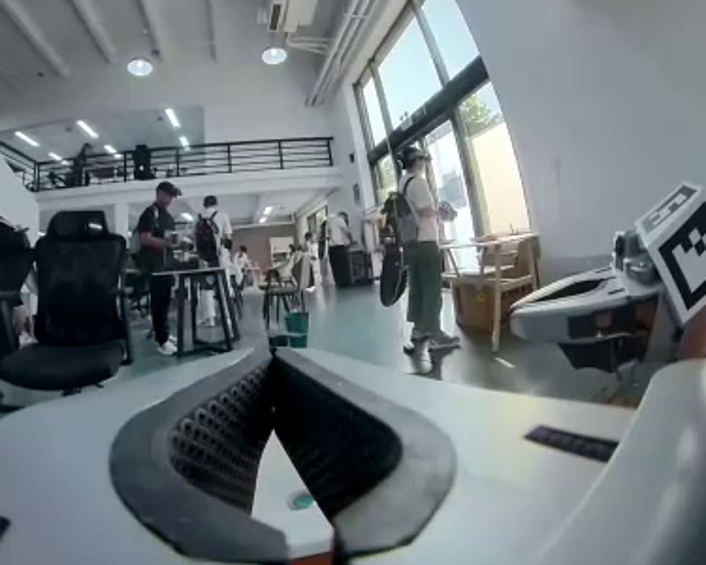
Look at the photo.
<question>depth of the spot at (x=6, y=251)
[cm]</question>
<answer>Looks like 90.3 centimetres.</answer>
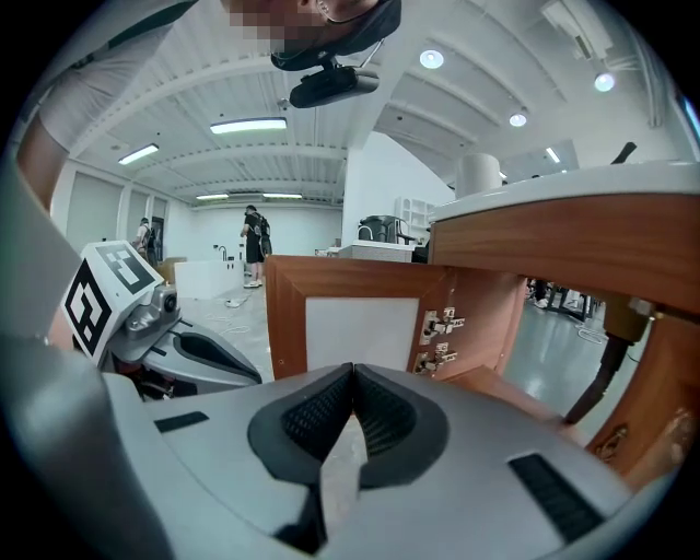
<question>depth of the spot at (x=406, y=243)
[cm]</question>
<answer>Looks like 194.0 centimetres.</answer>
